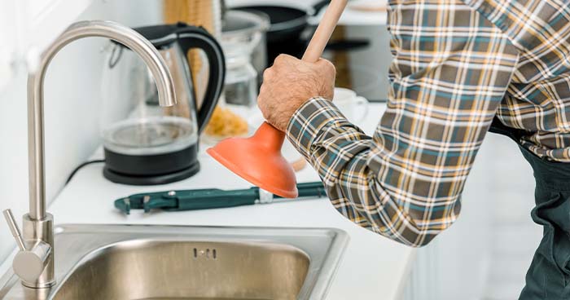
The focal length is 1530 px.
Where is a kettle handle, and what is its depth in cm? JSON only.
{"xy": [214, 64], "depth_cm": 230.2}
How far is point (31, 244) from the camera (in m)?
1.920
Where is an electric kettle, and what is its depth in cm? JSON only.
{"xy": [148, 122], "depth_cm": 232.8}
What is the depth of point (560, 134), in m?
1.791
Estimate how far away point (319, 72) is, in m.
1.855
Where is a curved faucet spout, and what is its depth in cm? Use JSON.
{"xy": [38, 217], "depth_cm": 191.5}
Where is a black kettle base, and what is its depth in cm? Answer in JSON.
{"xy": [151, 178], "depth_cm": 224.8}
